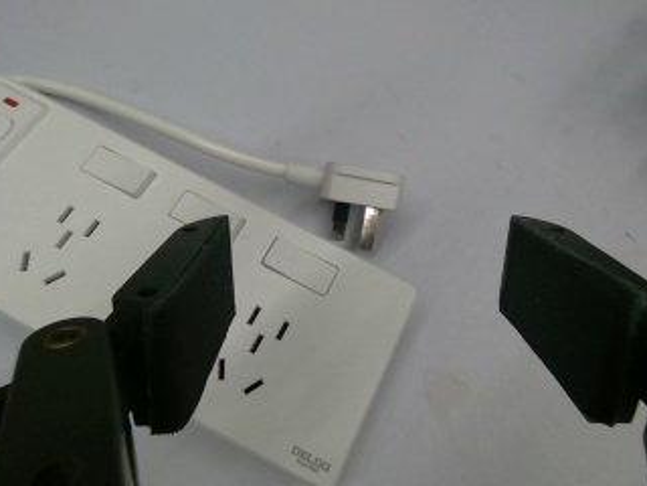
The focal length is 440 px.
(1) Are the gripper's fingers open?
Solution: Yes, the gripper's two fingers are spread apart.
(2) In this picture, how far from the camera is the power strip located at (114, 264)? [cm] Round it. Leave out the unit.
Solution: 18
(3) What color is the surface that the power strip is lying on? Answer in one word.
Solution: White
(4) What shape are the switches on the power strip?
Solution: The switches are rectangular.
